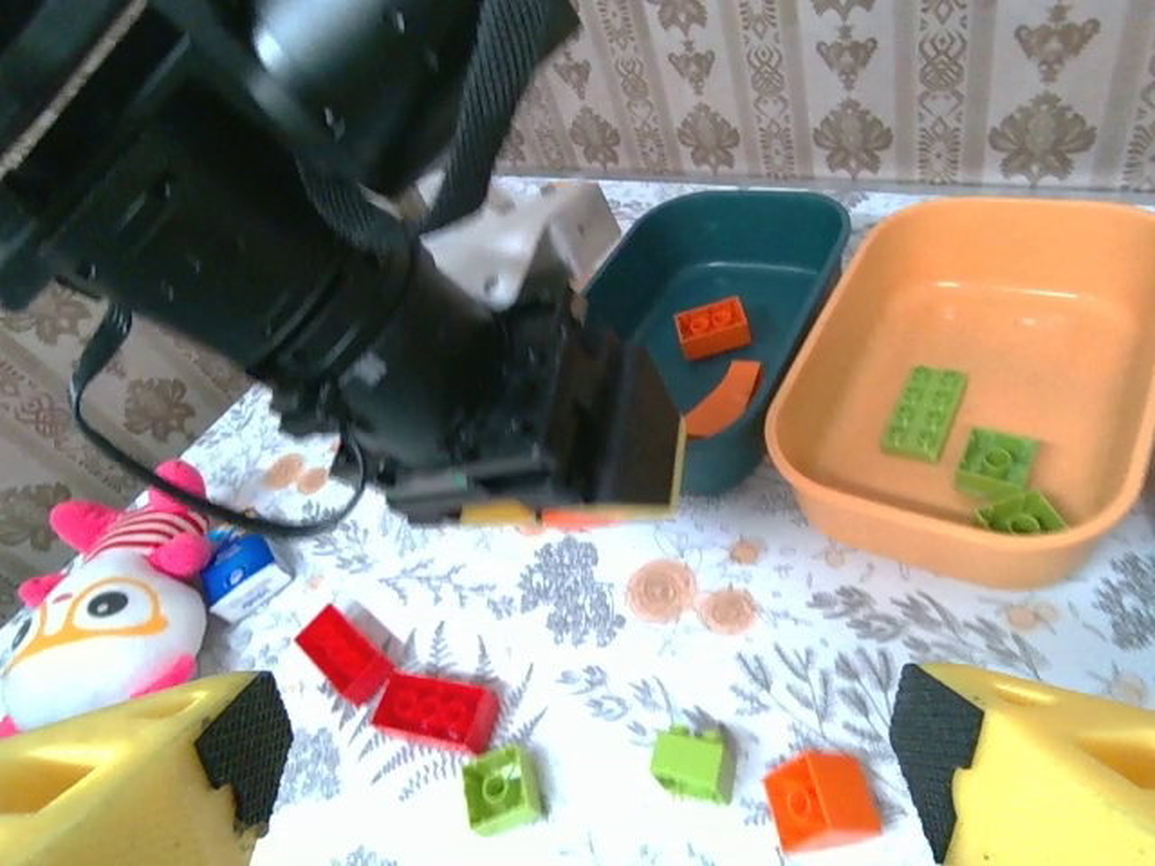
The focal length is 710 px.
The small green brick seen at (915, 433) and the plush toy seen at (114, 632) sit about 49.4 cm from each other.
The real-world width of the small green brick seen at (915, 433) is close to 3.0 cm.
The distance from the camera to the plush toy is 42.7 cm.
